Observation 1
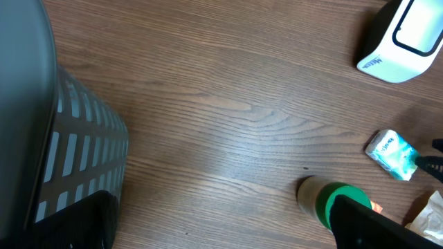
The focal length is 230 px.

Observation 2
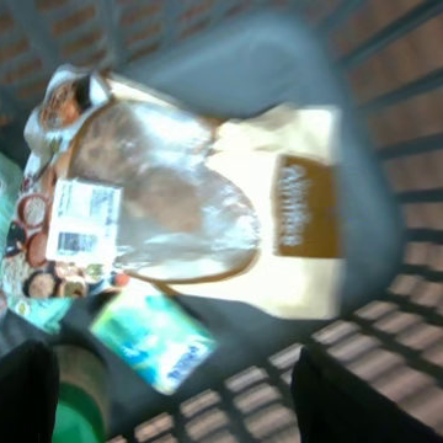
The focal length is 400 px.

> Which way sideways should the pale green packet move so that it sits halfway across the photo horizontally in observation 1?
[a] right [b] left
b
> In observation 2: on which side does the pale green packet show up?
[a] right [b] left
b
